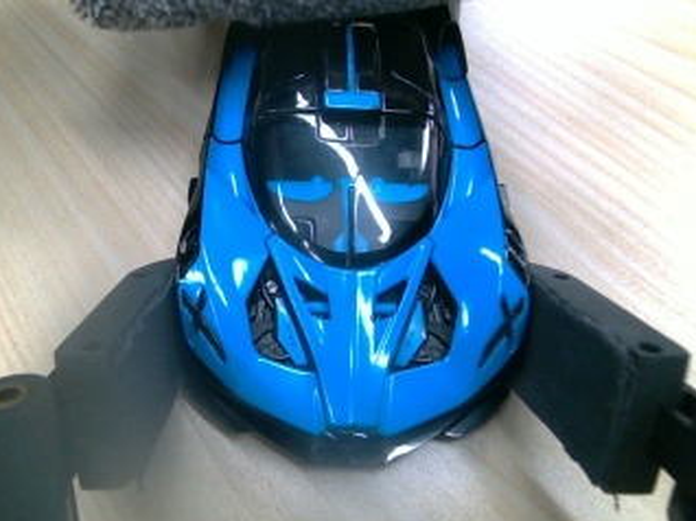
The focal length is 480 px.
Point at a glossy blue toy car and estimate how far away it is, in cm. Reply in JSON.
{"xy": [351, 265], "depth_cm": 7.7}
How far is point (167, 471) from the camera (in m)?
0.095
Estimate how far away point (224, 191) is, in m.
0.083
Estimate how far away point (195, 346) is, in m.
0.077
